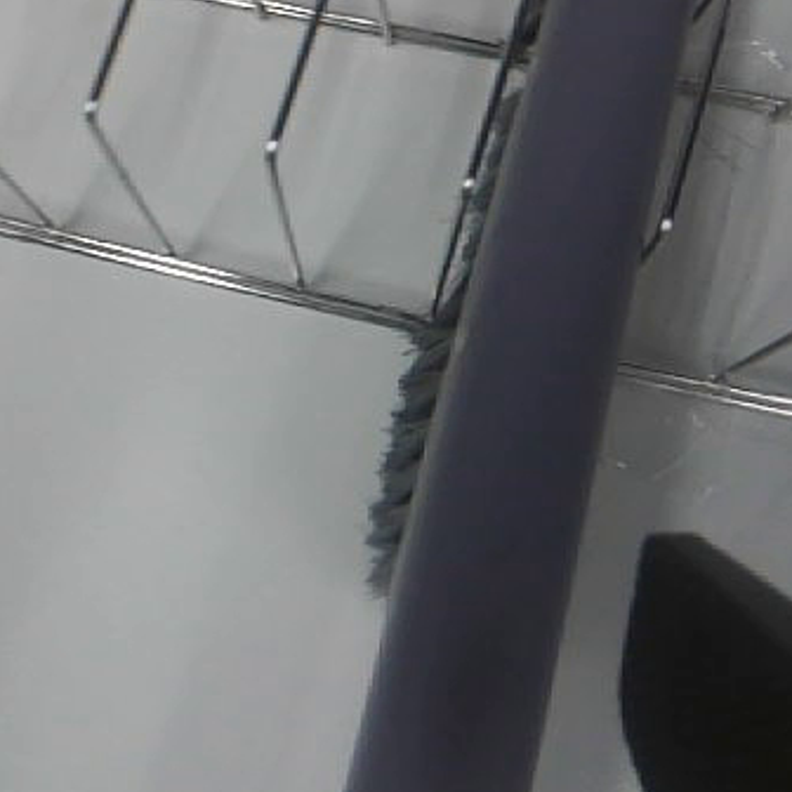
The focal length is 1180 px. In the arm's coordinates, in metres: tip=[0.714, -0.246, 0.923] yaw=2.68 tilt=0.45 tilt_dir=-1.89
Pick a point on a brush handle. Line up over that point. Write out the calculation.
Brush handle: at (449, 743)
Going straight down, the gripper lands at: (309, 491)
Offset right in the image ≈ 0.024 m
Offset up in the image ≈ -0.030 m
Image right, in the arm's axes = (cos(yaw), sin(yaw)) = (cos(2.68), sin(2.68)) = (-0.895, 0.445)
Image up, in the arm's axes = (-sin(yaw), cos(yaw)) = (-0.445, -0.895)
Move = offset right × image right + offset up × image up = 0.024 × (-0.895, 0.445) + (-0.030) × (-0.445, -0.895) = (-0.008, 0.038) m
Goal = tip + move = (0.714, -0.246) + (-0.008, 0.038) = (0.706, -0.208) m
Distance to move = √((-0.008)² + 0.038²) = 0.039 m
Lined up before moving (within 0.02 m)? 0.039 ≥ 0.02, so no
